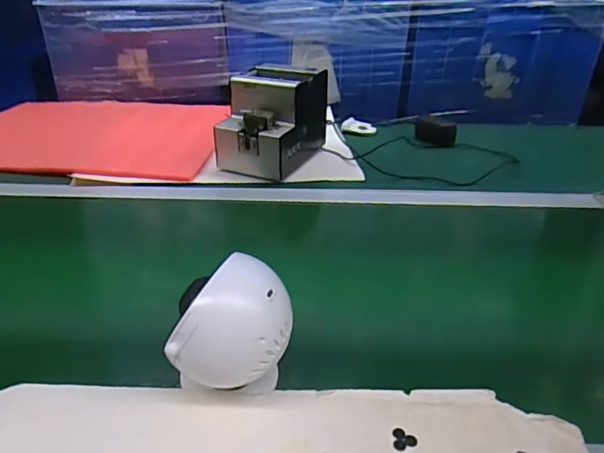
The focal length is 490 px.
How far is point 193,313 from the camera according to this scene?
357 millimetres

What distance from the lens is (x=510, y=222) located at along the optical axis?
126.9cm

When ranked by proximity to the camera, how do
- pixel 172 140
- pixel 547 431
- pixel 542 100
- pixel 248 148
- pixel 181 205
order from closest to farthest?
pixel 547 431 < pixel 248 148 < pixel 172 140 < pixel 542 100 < pixel 181 205

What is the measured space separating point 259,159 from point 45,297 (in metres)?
0.87

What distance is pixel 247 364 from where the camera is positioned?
0.37 metres

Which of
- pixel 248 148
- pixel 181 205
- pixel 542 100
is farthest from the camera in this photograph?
pixel 181 205

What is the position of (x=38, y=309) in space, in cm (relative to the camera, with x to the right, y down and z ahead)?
(-71.7, 22.6, 129.7)

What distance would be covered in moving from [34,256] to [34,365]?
295 mm

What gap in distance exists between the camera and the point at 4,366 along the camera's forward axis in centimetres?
124.4

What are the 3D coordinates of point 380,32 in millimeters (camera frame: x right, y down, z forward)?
(170, -425, 1095)

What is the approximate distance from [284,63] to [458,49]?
0.39 metres

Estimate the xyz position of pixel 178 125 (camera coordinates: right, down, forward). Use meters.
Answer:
(-0.267, -0.217, 1.046)

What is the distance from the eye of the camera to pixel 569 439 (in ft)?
1.30

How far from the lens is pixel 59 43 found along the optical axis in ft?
3.56

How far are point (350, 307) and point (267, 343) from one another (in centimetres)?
102.4

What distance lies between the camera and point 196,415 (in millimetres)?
401

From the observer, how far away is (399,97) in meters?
1.18

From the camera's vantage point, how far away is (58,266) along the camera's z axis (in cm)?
132.1

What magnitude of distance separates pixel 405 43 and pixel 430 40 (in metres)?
0.06

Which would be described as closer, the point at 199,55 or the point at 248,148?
the point at 248,148

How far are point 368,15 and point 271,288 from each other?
870 millimetres

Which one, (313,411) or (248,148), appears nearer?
(313,411)

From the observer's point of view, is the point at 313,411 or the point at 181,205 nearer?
the point at 313,411
